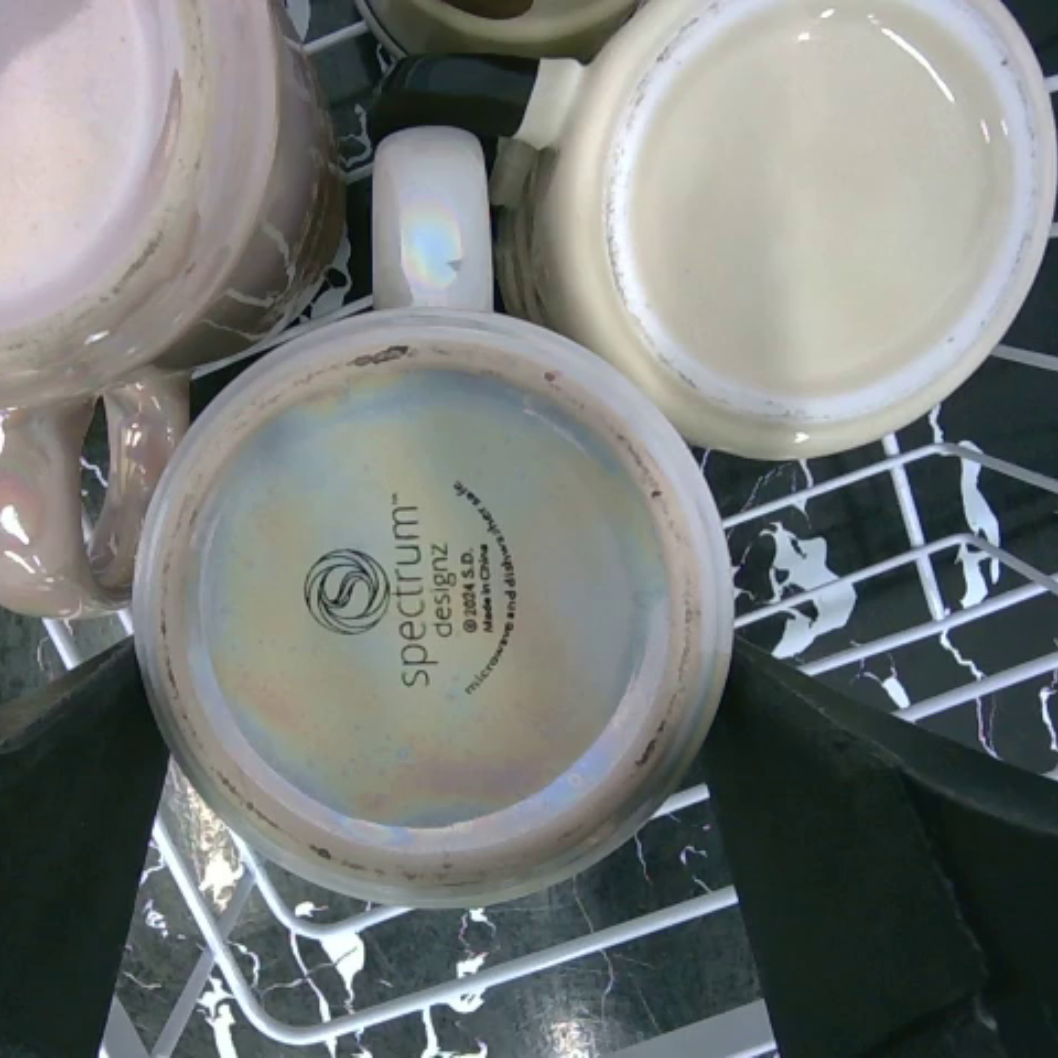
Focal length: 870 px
**Pick the item nearer the photo's right edge: the cream cup or the iridescent mug?**
the cream cup

**If someone at the camera is told to take the rightmost of the two, which do they pick, the iridescent mug or the cream cup?**
the cream cup

